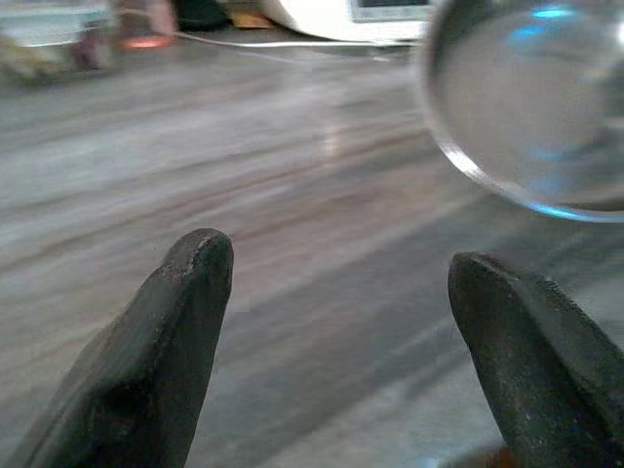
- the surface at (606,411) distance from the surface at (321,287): 12.1 cm
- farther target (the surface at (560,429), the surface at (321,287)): the surface at (321,287)
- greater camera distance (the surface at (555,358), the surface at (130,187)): the surface at (130,187)
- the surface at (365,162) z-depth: 25.1 cm
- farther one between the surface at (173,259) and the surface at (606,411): the surface at (173,259)
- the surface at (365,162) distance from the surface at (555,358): 19.8 cm
